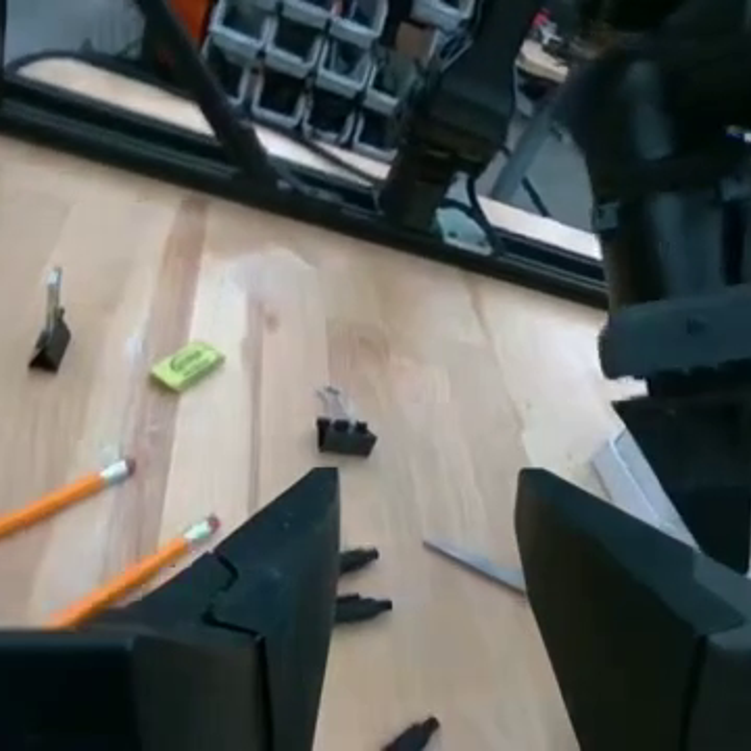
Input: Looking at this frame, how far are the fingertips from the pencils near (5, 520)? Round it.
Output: About 10 in.
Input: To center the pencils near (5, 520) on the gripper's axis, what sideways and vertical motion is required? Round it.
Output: Left 6 in, down 4 in.
